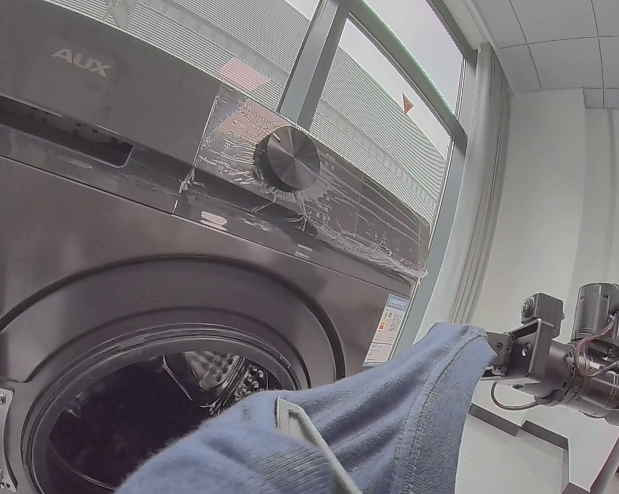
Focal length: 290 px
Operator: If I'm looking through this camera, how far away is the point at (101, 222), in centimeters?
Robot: 17.4
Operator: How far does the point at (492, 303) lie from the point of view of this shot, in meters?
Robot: 2.199
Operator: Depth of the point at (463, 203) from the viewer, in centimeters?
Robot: 194.5
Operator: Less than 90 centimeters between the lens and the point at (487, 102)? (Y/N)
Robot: N.
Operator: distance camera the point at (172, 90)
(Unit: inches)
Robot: 7.4
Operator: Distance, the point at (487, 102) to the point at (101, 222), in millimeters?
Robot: 2607
